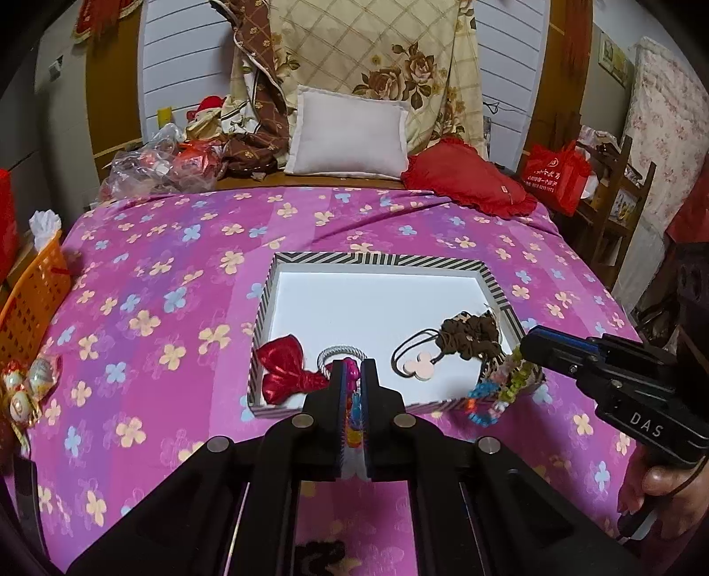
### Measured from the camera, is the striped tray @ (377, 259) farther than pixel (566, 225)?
no

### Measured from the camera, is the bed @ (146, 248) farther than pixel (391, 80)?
no

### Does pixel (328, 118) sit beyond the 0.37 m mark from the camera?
yes

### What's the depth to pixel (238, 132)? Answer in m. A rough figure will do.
It's about 0.69 m away.

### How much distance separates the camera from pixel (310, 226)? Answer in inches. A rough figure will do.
Around 19 in.

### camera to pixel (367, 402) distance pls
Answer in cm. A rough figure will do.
Maybe 9 cm.

